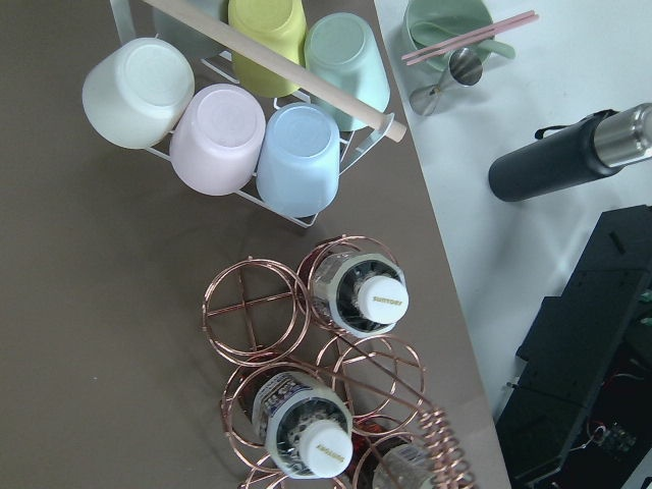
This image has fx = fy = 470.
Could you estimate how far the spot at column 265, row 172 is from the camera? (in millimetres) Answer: 381 millimetres
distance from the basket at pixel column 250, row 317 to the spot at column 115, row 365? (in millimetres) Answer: 135 millimetres
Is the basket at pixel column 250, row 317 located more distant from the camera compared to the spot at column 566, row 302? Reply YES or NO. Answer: NO
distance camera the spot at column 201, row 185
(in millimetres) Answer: 380 millimetres
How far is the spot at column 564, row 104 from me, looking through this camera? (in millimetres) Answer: 713 millimetres
